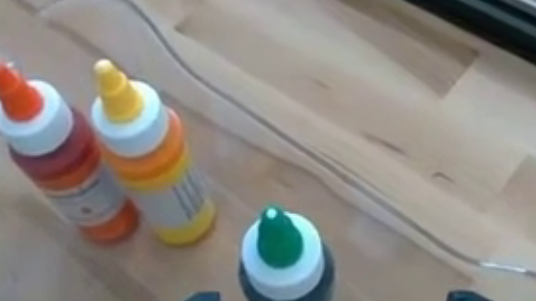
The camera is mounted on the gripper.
(1) Is the 2 cm opening of the gripper too small for the yellow bottle at (140, 131)? Reply YES or NO.
Solution: YES
(2) Pick the orange bottle at (49, 136) as your reference: is the yellow bottle at (140, 131) to the left or to the right in the frame?
Solution: right
